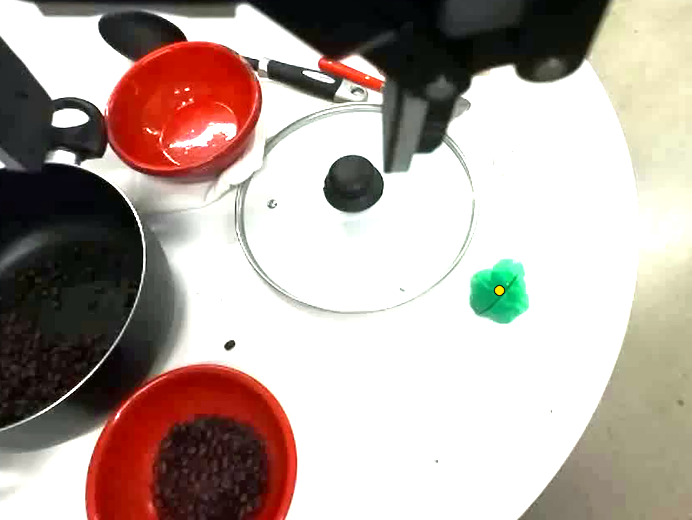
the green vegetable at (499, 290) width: 0.049 meters
